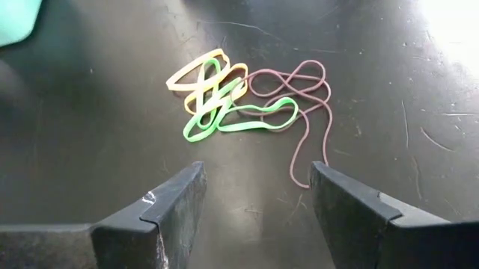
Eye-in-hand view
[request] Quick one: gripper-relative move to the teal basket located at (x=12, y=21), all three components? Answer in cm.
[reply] left 31.8, up 8.4, forward 26.6
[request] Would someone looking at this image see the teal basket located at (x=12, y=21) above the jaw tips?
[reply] yes
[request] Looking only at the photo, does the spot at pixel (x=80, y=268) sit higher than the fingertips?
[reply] no
